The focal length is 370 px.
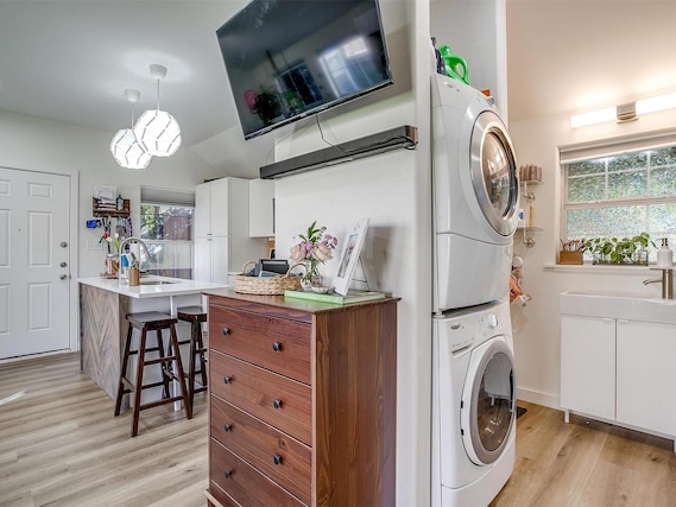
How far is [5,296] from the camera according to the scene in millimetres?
3950

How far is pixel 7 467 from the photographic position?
78.8 inches

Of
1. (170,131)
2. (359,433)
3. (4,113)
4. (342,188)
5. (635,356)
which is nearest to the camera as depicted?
(359,433)

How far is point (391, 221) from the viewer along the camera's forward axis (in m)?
1.43

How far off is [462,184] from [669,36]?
1.77 meters

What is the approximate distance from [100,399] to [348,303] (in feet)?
9.17

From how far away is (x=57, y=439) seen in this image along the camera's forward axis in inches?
90.6

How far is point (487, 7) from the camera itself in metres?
2.00

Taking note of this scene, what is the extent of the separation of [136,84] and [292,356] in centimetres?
336

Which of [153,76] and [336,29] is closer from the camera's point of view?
[336,29]

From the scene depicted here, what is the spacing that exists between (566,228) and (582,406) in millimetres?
1354

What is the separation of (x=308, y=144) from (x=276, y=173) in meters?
0.21

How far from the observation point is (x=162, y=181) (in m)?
5.12

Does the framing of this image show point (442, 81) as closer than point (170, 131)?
Yes

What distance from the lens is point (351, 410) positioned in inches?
48.0

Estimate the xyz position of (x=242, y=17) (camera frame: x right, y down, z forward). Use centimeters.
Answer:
(-42, -105, 163)

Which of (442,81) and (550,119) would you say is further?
(550,119)

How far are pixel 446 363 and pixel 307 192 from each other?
96 cm

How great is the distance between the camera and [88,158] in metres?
4.50

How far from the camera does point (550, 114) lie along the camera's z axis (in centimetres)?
292

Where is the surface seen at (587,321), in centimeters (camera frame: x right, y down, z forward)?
(169, 46, 255)

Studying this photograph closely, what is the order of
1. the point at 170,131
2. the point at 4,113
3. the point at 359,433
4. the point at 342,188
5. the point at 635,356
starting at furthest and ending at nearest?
the point at 4,113
the point at 170,131
the point at 635,356
the point at 342,188
the point at 359,433

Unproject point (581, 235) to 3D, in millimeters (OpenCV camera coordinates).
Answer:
(1935, -142, 2990)
